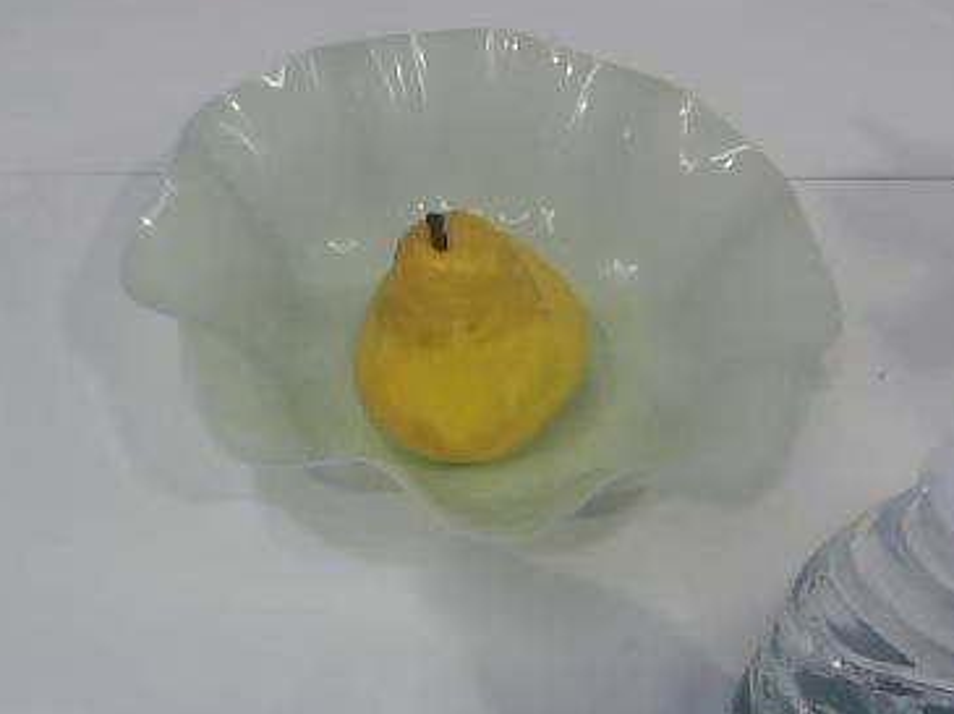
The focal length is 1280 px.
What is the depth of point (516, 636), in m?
0.383
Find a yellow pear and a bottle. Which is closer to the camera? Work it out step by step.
Yellow pear: at (474, 336), depth: about 36.7 cm
Bottle: at (926, 623), depth: about 24.0 cm
Compare the depths: 24.0 < 36.7
Answer: bottle
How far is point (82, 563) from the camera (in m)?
0.378
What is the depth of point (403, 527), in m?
0.401
